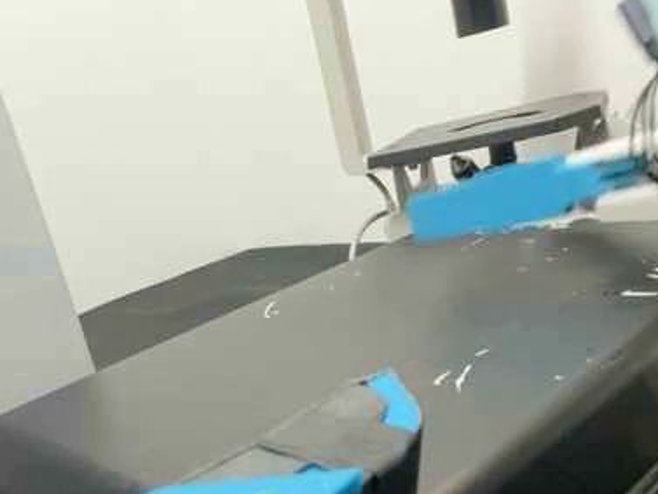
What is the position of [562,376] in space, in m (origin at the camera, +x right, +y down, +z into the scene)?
(0.083, 0.046, 0.283)

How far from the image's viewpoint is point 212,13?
4.634ft

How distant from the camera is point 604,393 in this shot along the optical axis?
0.277m

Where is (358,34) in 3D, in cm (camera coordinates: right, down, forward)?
(4.2, -31.6, 120.5)

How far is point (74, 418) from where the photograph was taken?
1.188 ft

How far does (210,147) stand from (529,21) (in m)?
0.658

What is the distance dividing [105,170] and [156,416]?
3.568 ft

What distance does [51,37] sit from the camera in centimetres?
130.1

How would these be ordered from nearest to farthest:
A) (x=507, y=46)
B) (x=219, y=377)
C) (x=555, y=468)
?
(x=555, y=468), (x=219, y=377), (x=507, y=46)

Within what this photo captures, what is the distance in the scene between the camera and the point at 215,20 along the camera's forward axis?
55.72 inches

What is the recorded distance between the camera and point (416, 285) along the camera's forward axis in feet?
1.492

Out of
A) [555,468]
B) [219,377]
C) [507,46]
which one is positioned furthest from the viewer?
[507,46]

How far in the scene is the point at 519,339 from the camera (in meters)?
0.328

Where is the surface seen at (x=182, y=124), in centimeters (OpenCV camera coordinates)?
(-27.4, -22.7, 146.2)

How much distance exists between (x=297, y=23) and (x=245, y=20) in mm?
110

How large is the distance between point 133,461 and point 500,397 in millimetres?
141

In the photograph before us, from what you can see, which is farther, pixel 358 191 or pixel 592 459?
pixel 358 191

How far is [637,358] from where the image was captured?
29.9 cm

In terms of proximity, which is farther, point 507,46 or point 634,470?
point 507,46

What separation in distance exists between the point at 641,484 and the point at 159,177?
1241mm

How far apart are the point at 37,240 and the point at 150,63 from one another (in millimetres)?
1012

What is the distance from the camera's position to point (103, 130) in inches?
53.51

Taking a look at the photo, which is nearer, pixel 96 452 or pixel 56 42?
pixel 96 452
